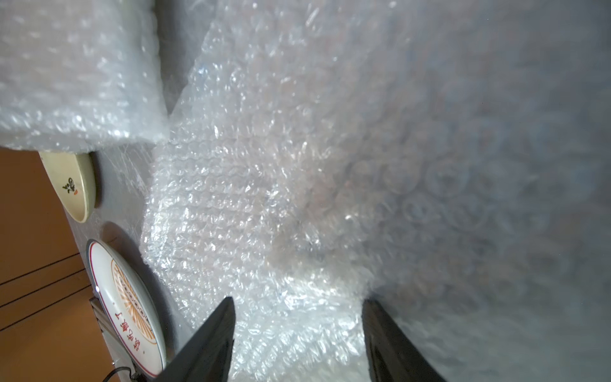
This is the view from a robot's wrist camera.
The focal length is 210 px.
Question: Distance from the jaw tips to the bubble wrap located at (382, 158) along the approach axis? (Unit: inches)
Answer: approx. 0.5 inches

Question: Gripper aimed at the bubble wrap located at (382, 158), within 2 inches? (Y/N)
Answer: N

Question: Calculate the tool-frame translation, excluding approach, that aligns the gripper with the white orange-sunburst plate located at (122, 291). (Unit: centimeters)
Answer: 24.6 centimeters left, then 16.3 centimeters down

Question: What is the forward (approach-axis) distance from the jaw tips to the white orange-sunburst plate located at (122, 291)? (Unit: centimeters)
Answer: approx. 14.0 centimeters

